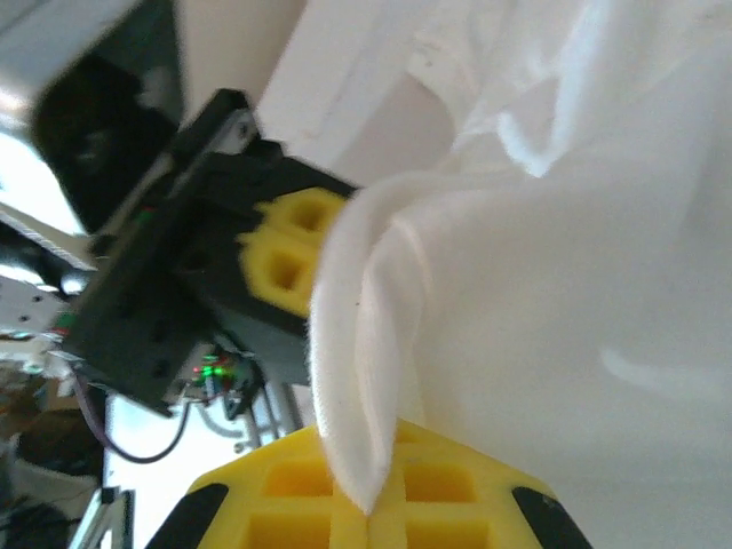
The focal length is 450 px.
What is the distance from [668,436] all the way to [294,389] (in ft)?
0.91

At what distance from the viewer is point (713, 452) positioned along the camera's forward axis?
150 millimetres

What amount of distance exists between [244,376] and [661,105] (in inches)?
15.57

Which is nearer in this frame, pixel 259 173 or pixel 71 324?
pixel 71 324

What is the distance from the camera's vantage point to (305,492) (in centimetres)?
7.4

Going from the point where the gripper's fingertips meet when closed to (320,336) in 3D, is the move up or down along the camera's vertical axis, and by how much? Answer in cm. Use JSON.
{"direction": "up", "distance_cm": 2.3}

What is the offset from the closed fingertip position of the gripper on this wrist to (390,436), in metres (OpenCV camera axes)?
(0.003, -0.008, -0.023)

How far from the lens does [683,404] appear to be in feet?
0.51

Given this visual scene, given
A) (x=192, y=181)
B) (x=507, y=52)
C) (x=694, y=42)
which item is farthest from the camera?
(x=507, y=52)

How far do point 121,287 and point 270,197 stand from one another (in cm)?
4.5

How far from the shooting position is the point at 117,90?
3.29 inches

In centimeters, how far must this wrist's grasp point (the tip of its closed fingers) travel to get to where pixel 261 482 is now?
3.3

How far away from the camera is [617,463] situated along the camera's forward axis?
16.8 cm

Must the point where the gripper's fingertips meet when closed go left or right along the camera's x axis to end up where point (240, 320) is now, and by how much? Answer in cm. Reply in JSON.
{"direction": "left", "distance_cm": 3.3}

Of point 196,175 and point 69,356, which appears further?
point 196,175

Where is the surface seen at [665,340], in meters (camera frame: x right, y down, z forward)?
(0.109, 0.024, 0.161)

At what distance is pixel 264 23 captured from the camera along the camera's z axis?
0.59m

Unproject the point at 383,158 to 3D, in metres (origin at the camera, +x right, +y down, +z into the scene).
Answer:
(0.015, -0.089, 0.344)

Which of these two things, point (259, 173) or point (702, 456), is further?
point (702, 456)

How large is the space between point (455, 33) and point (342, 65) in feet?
0.51

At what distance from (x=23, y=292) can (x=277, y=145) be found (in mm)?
323

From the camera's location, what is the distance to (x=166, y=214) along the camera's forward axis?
12.1cm

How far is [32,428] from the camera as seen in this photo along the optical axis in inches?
98.75

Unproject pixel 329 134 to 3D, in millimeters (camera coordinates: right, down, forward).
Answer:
(-32, -132, 422)

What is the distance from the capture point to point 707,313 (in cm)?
15.8

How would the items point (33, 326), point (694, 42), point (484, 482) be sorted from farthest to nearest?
point (33, 326)
point (694, 42)
point (484, 482)

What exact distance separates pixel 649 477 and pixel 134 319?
0.596ft
